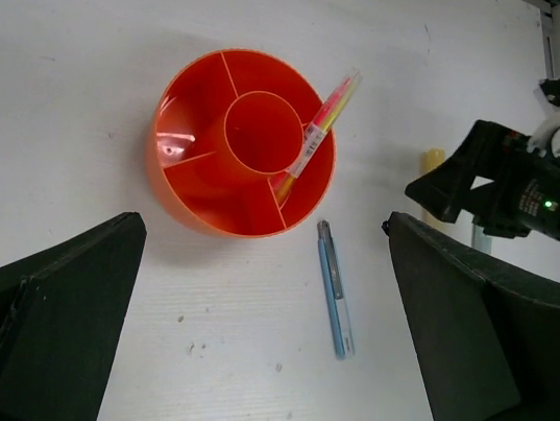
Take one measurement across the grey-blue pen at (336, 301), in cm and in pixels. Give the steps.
True span: about 14.1 cm
Edges: (323, 220), (346, 357)
Apparent span = sqrt((346 - 323)^2 + (357 - 220)^2) = 139 px
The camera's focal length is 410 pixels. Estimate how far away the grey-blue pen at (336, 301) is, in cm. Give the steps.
Depth = focal length * true span / apparent span = 410 * 14.1 / 139 = 41.6 cm
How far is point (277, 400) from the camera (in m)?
0.385
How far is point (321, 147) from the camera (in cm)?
35.1
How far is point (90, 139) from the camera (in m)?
0.350
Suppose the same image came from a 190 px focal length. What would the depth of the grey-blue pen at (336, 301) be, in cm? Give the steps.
Depth = focal length * true span / apparent span = 190 * 14.1 / 139 = 19.3 cm
